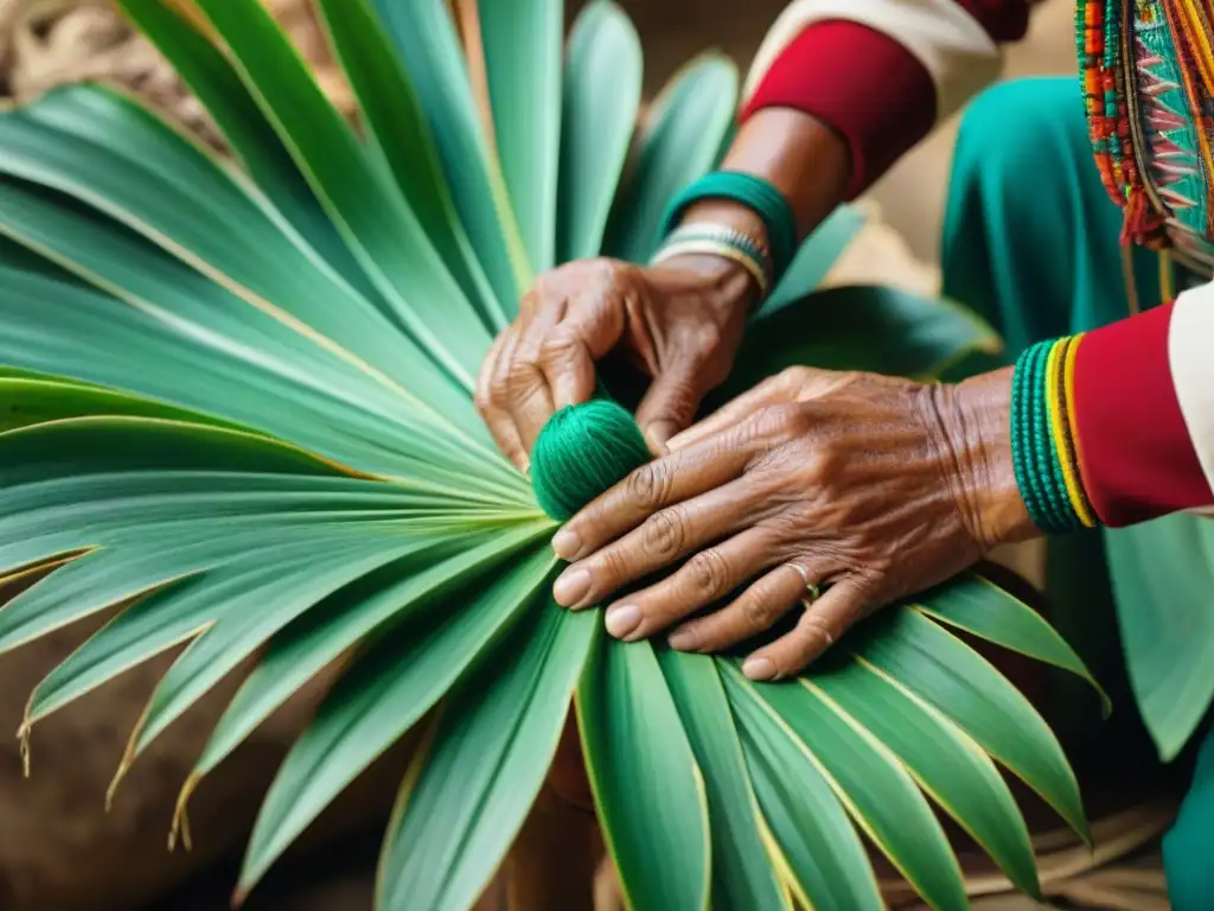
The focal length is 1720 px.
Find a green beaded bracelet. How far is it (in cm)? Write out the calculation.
Pixel: (1039, 445)
Edges: (1026, 350), (1050, 533)
Apparent size = sqrt((1050 - 1026)^2 + (533 - 350)^2) = 185 px
Physical size ≈ 6.9 cm
Distance from the camera = focal length * physical size / apparent size = 1720 * 6.9 / 185 = 64.2 cm
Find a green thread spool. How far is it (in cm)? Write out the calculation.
Pixel: (585, 456)
Edges: (537, 499), (630, 414)
Apparent size = sqrt((630 - 537)^2 + (499 - 414)^2) = 126 px
Physical size ≈ 4.6 cm
Distance from the camera = focal length * physical size / apparent size = 1720 * 4.6 / 126 = 62.8 cm
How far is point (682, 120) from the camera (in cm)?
85.4
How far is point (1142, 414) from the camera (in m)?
0.619
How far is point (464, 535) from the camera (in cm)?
63.9
